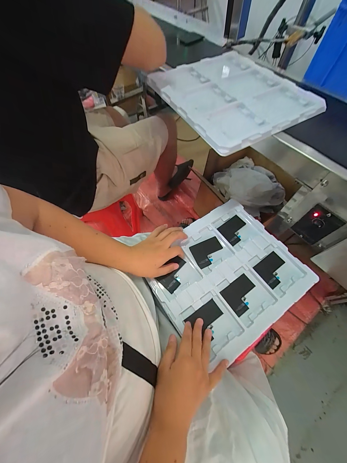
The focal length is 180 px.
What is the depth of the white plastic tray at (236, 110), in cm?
42.1
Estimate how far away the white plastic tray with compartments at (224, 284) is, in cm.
42.3
